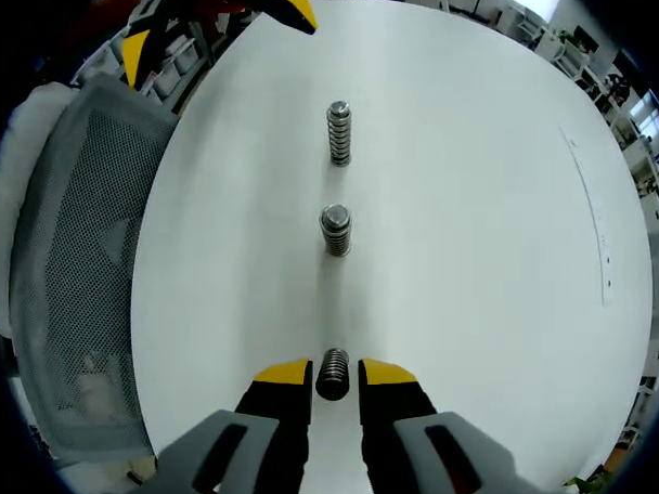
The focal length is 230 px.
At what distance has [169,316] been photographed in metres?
0.159

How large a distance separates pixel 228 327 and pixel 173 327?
59mm

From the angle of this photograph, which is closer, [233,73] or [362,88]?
[362,88]

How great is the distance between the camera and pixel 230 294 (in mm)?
161

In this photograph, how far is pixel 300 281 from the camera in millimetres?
161

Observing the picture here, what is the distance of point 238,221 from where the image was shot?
175 millimetres

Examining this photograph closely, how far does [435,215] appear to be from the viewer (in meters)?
0.166

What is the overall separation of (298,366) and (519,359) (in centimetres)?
19.1

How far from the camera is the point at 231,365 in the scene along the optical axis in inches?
5.82

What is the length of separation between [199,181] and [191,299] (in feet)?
0.360

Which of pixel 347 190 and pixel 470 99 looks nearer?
pixel 347 190

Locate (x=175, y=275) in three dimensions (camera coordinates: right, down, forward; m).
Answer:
(-0.137, 0.024, 0.168)

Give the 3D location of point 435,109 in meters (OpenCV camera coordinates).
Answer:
(0.112, -0.148, 0.194)

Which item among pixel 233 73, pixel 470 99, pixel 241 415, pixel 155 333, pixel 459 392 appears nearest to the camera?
pixel 241 415

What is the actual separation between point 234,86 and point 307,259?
0.820 ft

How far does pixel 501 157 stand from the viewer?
0.177 m

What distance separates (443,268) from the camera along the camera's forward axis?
0.513 feet

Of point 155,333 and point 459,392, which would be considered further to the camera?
point 155,333

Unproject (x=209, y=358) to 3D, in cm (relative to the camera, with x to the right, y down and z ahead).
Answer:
(-9.7, 8.8, 15.0)

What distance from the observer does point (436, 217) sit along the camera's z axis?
0.166m

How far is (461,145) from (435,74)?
13.2 cm

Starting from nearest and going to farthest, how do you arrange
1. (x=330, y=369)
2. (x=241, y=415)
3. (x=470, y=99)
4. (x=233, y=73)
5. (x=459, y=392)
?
(x=241, y=415) → (x=330, y=369) → (x=459, y=392) → (x=470, y=99) → (x=233, y=73)

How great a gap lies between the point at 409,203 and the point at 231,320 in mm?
165
